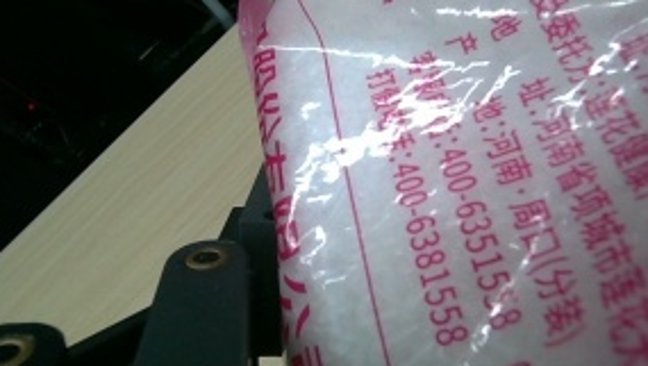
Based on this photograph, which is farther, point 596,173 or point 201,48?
point 201,48

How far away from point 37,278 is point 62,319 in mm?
71

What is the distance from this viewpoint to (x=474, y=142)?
7.6 cm

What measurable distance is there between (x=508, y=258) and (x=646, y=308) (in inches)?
0.71

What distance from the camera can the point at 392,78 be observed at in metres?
0.09

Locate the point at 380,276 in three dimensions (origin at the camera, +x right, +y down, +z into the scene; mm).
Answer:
(8, 14, 72)

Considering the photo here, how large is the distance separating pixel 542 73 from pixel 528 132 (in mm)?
11

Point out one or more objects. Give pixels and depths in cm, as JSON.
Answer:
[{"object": "bag", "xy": [578, 171], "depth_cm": 7.0}]

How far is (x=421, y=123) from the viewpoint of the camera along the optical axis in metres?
0.08

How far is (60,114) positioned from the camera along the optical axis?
1.71 metres

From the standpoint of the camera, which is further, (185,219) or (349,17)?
(185,219)

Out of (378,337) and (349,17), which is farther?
(349,17)

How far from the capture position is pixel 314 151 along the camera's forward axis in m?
0.08

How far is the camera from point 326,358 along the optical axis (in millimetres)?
72

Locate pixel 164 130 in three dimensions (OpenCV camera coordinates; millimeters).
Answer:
(-132, -44, 420)

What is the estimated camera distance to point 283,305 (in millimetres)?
79

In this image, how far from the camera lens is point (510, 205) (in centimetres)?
7.1
